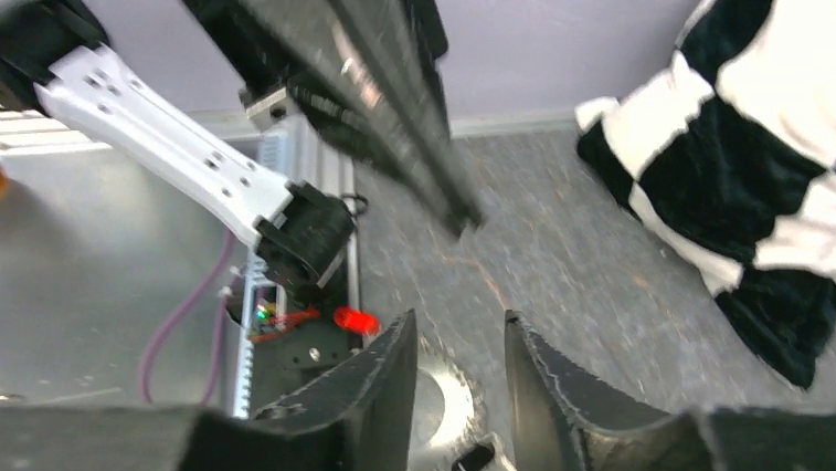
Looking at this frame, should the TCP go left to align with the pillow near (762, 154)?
no
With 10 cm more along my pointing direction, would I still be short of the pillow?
yes
